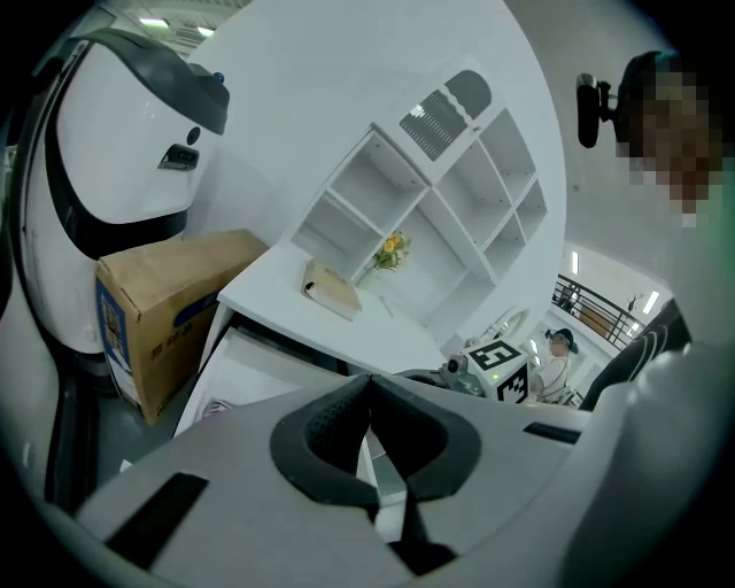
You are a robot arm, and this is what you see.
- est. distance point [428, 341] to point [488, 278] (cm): 52.9
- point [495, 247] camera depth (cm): 100.9
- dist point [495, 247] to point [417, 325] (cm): 76.3
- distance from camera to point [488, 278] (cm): 92.4
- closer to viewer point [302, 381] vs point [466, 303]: point [302, 381]
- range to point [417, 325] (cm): 112.4
